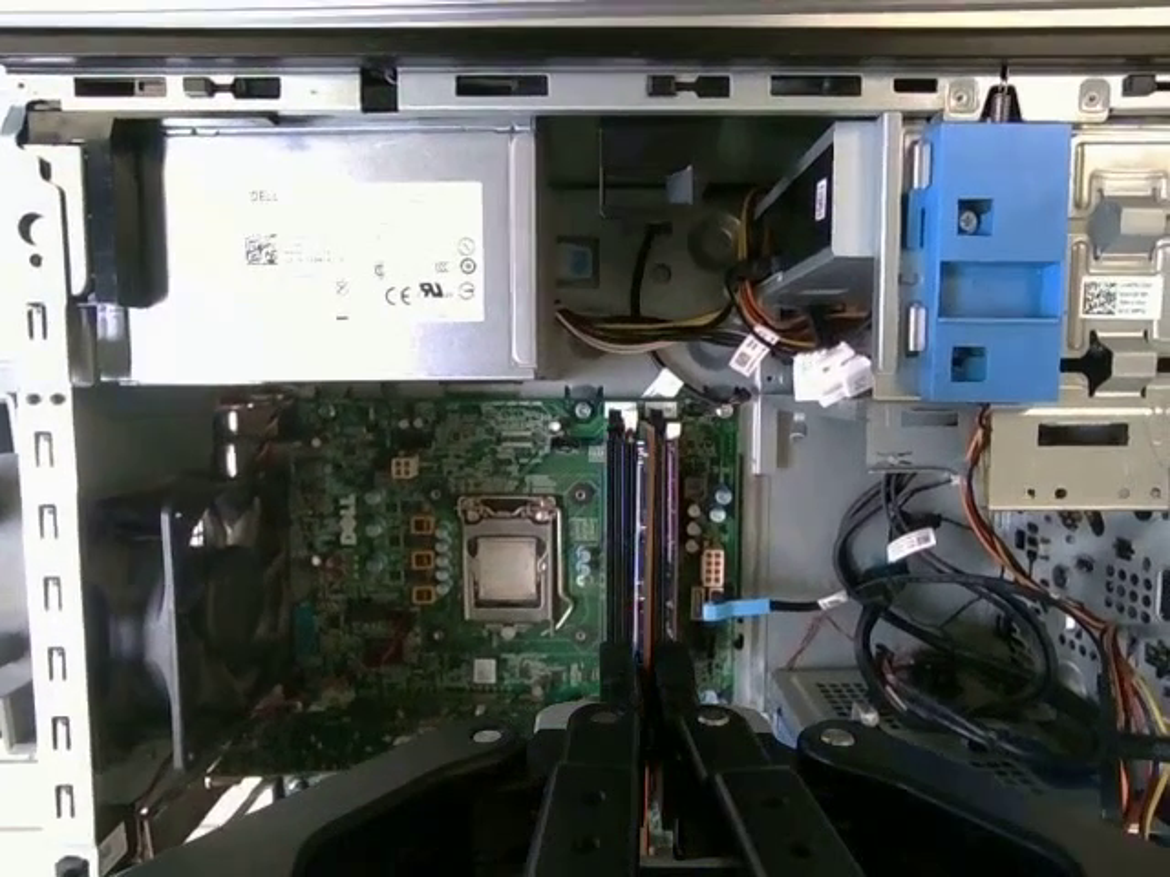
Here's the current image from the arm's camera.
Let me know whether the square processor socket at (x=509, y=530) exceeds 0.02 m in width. yes
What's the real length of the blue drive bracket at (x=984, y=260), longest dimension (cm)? From one end to the other, the blue drive bracket at (x=984, y=260) is roughly 8.0 cm.
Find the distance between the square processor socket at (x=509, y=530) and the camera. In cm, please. Looking through the camera, the square processor socket at (x=509, y=530) is about 37.1 cm away.
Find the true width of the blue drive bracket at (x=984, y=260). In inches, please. Edge to edge, the blue drive bracket at (x=984, y=260) spans 1.8 in.
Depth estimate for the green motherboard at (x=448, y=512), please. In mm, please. Relative to the camera, the green motherboard at (x=448, y=512) sits at a depth of 375 mm.
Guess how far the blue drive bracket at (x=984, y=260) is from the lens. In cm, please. The range from the camera to the blue drive bracket at (x=984, y=260) is 21.1 cm.
